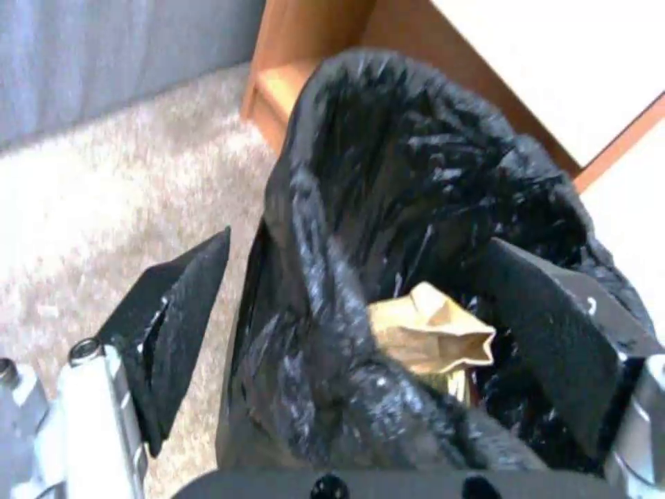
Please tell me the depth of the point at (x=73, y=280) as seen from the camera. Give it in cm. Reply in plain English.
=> The camera is separated from the point at (x=73, y=280) by 33.7 cm.
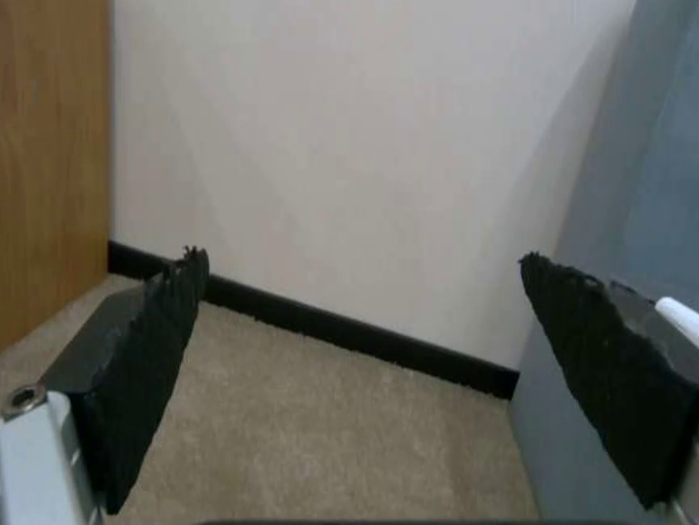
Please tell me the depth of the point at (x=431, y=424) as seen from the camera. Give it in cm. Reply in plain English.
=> The camera is separated from the point at (x=431, y=424) by 67.9 cm.
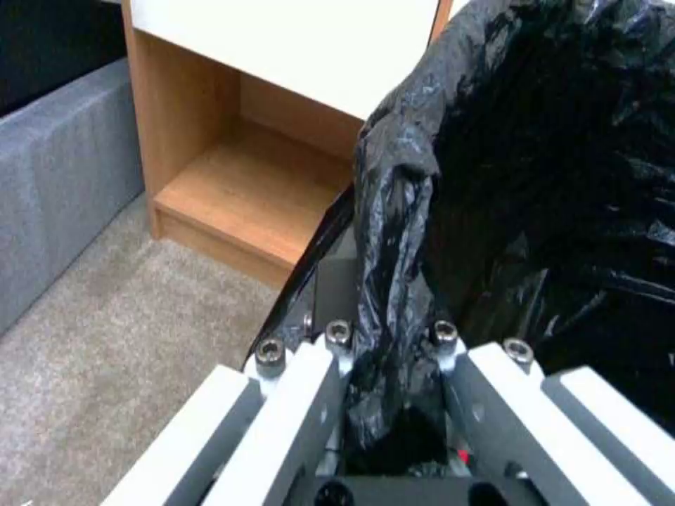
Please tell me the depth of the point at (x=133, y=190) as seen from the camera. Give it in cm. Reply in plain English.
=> The camera is separated from the point at (x=133, y=190) by 63.9 cm.
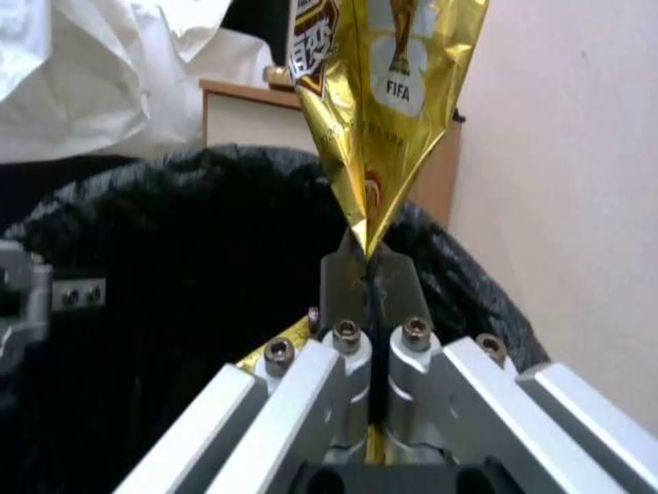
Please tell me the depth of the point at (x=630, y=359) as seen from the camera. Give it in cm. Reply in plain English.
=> The camera is separated from the point at (x=630, y=359) by 56.3 cm.
